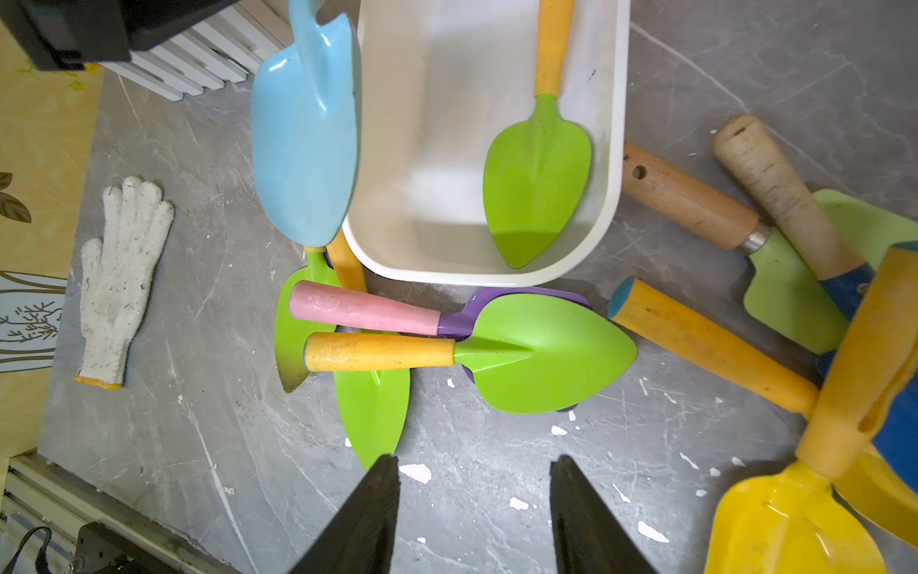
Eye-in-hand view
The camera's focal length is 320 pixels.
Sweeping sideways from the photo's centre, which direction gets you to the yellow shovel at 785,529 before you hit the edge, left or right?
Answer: right
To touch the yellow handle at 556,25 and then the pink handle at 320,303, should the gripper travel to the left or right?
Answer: left
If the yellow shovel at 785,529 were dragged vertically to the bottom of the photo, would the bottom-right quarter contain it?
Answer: yes
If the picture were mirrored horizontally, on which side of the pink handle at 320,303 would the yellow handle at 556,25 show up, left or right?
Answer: left
